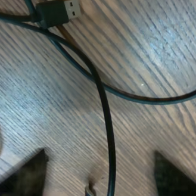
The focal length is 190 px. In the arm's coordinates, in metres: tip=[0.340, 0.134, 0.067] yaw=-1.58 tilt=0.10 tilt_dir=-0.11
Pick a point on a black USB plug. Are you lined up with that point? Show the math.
Black USB plug: pixel (59, 9)
Where the gripper would land: (100, 98)
Error right in the image ≈ -0.027 m
Error up in the image ≈ 0.070 m
Image right, in the arm's axes = (cos(yaw), sin(yaw)) = (cos(-1.58), sin(-1.58)) = (-0.009, -1.000)
Image up, in the arm's axes = (-sin(yaw), cos(yaw)) = (1.000, -0.009)
Move = error right · image right + error up · image up = -0.027 · (-0.009, -1.000) + 0.070 · (1.000, -0.009) = (0.070, 0.026) m
New position = tip + move = (0.340, 0.134) + (0.070, 0.026) = (0.410, 0.160) m
Distance to move = √(0.070² + 0.026²) = 0.075 m
Lined up (within 0.02 m)? 0.075 ≥ 0.02, so no
